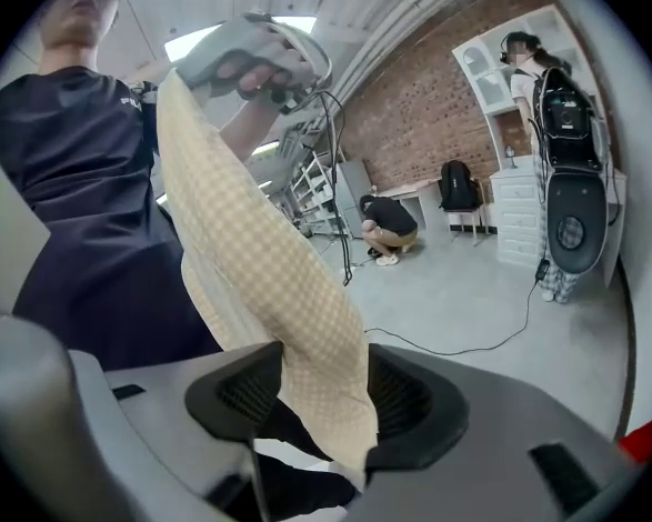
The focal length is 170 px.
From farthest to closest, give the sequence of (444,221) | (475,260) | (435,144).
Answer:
1. (444,221)
2. (435,144)
3. (475,260)

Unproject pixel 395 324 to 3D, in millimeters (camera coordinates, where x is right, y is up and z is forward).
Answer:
(521, -474, 1147)

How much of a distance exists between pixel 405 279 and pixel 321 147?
3615 mm

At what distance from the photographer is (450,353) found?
751mm

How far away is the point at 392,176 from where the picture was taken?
8.286ft

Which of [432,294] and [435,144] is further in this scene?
[435,144]

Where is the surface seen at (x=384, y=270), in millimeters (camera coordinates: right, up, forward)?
(698, -111, 1924)

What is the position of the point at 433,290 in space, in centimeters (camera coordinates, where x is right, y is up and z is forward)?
(90.7, -24.5, 126.1)

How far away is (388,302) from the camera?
1.405 metres

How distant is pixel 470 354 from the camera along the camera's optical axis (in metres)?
0.677

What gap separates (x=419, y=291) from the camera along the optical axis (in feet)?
4.401

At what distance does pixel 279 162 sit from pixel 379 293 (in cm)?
442.0

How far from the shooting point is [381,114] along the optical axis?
1984 mm

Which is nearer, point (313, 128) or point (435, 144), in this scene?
point (435, 144)

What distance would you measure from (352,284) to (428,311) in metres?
0.958

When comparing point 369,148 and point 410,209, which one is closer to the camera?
point 410,209

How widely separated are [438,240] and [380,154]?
5.537 ft

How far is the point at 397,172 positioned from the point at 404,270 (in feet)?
5.572

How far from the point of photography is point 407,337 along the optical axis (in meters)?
1.008

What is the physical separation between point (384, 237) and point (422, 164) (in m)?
1.266

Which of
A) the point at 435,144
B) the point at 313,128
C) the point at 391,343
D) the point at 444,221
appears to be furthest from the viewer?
the point at 313,128

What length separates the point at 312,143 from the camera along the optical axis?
3.633 m

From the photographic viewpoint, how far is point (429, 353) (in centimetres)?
82.2
